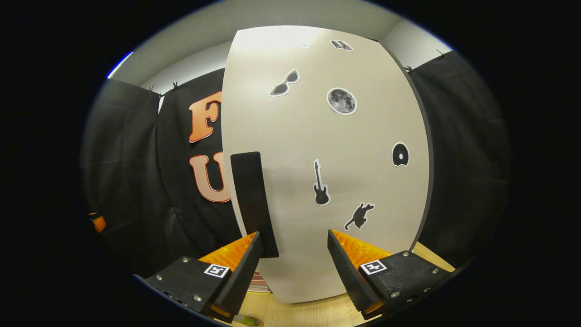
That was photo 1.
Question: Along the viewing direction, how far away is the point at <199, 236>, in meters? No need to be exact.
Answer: 0.89 meters.

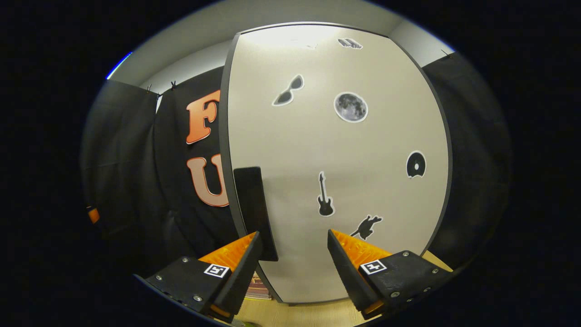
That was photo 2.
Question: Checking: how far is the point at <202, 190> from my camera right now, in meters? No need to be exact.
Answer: 0.87 meters.

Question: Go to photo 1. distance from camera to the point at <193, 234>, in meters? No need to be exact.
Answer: 0.85 meters.

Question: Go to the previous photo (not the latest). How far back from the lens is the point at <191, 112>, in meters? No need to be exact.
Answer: 0.83 meters.

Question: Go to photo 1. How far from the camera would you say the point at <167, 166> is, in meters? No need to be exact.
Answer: 0.81 meters.

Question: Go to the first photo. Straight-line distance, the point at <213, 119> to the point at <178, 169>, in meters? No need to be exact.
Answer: 0.50 meters.

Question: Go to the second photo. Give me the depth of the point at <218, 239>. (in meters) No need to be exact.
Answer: 0.95 meters.

